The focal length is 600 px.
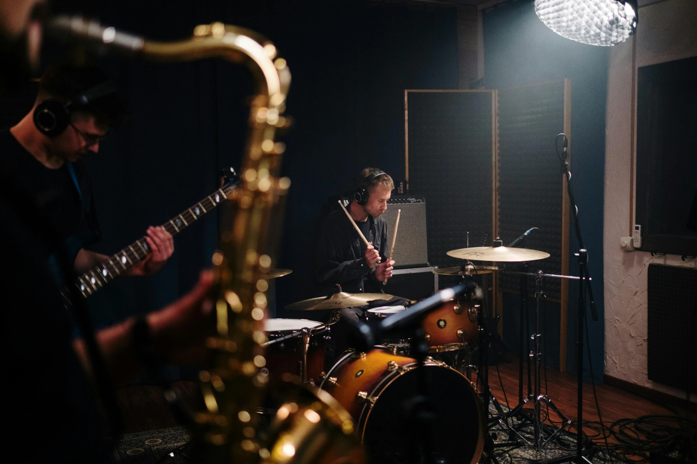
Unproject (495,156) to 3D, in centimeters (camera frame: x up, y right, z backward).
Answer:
(69, 134, -544)

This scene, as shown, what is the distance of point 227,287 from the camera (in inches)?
36.2

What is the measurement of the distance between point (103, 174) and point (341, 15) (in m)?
2.41

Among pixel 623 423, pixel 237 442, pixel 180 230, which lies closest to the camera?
pixel 237 442

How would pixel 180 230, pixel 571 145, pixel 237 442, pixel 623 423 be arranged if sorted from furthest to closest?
pixel 571 145
pixel 623 423
pixel 180 230
pixel 237 442

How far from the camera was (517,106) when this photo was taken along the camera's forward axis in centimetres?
518

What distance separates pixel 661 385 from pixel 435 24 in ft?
11.7

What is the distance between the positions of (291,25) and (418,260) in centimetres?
224

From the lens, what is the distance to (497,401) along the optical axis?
12.8 ft

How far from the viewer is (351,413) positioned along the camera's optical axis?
8.61 feet

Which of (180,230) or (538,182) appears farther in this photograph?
(538,182)

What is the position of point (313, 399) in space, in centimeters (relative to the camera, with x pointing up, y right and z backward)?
(-28, -6, -100)

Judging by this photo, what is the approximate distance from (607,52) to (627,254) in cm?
150

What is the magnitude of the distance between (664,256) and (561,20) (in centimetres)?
193

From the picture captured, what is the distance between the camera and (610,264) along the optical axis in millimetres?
4500

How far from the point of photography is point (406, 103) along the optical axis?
210 inches

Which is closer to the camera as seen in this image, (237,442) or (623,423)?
(237,442)

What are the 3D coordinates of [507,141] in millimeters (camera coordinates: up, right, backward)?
(805, 1414, -5324)

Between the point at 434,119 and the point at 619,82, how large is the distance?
5.22 ft

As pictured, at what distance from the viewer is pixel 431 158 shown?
5.42 m

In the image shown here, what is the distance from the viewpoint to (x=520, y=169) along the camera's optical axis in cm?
520

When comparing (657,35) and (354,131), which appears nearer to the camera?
(657,35)

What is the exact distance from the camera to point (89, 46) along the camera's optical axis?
72 centimetres
